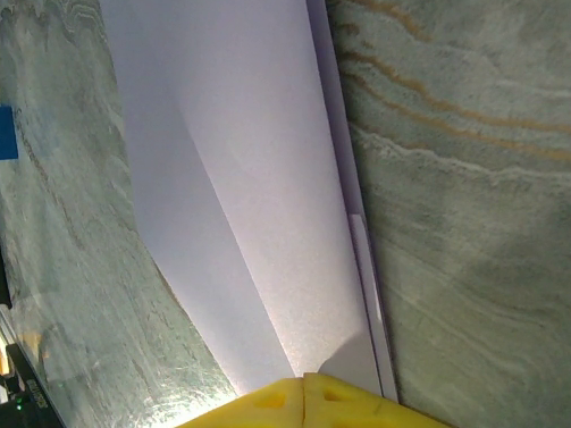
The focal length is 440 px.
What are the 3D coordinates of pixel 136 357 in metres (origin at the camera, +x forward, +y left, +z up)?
(0.179, 0.060, -0.058)

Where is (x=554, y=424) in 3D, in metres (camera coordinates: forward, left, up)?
(0.057, -0.036, -0.028)

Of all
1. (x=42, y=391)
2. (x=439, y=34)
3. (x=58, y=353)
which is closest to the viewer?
(x=439, y=34)

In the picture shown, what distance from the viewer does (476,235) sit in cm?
6.2

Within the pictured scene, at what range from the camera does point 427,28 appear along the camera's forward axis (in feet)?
0.206

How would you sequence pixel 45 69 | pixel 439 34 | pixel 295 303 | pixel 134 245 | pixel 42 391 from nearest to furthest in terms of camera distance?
pixel 439 34 < pixel 295 303 < pixel 134 245 < pixel 45 69 < pixel 42 391

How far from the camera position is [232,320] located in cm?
11.5

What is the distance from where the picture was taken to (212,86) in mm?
100

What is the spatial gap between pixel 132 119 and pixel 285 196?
0.244 ft

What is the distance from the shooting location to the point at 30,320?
35.8 centimetres

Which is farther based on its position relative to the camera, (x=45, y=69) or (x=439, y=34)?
(x=45, y=69)

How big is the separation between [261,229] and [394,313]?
3.5 cm

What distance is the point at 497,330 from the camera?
61 mm

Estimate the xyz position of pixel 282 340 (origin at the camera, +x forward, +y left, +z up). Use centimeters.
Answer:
(9.9, 0.1, -2.8)

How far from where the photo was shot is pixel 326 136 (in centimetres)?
7.6

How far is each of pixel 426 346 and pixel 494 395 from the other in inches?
0.48

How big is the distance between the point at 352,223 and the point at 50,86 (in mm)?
183

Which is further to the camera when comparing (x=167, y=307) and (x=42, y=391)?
(x=42, y=391)

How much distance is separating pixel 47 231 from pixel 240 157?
0.674 ft

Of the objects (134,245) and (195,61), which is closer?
(195,61)

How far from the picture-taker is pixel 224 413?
0.241 feet

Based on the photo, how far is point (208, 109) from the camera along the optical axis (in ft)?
0.338

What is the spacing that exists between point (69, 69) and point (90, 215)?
0.194ft
